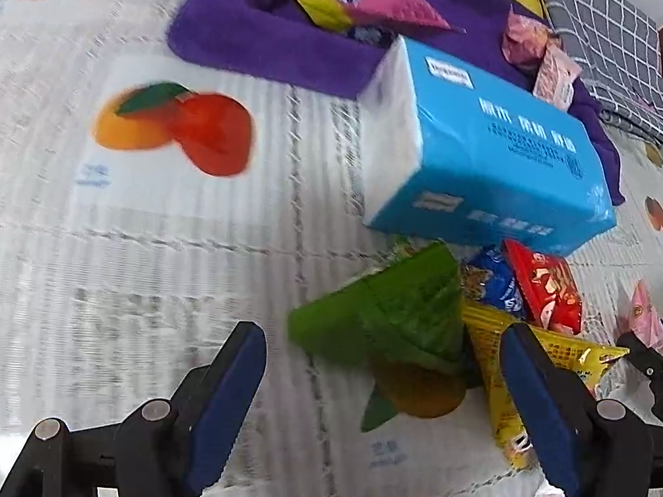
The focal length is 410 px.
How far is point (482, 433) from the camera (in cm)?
17.4
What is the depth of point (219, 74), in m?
0.200
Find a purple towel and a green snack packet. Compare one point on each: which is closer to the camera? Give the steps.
Purple towel: at (241, 22), depth ≈ 18.3 cm
Green snack packet: at (398, 311), depth ≈ 13.3 cm
Compare the depths: 13.3 < 18.3
Closer to the camera: green snack packet
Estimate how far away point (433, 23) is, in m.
0.226
